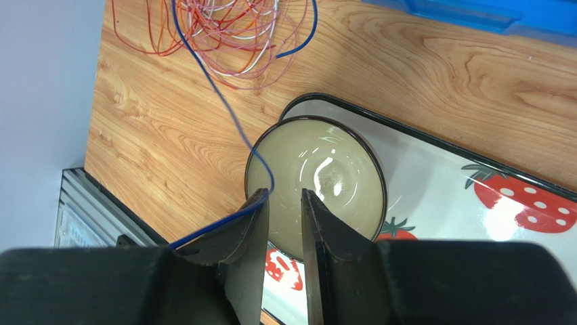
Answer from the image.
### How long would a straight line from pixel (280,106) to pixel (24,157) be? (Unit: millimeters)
roughly 505 millimeters

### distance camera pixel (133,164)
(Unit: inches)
Close to 18.6 inches.

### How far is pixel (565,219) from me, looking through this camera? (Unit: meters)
About 0.214 meters.

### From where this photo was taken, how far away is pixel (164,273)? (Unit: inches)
Roughly 1.4 inches.

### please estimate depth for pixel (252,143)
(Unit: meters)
Around 0.351 meters.

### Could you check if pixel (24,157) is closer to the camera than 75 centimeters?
Yep.

